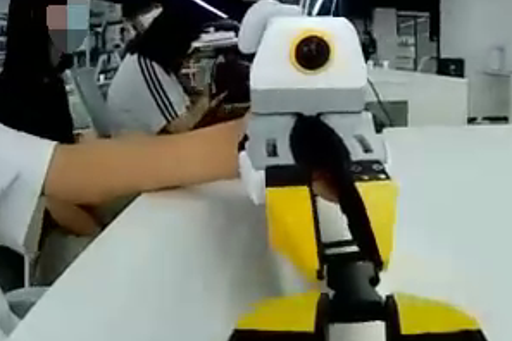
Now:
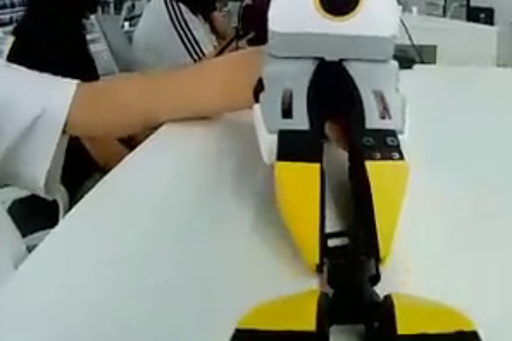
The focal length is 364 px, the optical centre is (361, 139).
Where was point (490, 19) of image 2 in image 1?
[460, 71]
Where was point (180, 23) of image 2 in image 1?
[153, 82]
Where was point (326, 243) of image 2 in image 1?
moved
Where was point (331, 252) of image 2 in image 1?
moved
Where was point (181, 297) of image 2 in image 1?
out of view
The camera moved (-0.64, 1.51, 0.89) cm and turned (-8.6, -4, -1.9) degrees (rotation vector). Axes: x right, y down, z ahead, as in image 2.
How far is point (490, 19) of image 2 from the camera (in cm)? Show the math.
Same point in image 1: (460, 71)
Lens distortion: too large to triangulate
Depth ≈ 438.2 cm
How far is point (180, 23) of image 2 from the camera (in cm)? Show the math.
Same point in image 1: (153, 82)
Lens distortion: too large to triangulate
Depth ≈ 109.1 cm
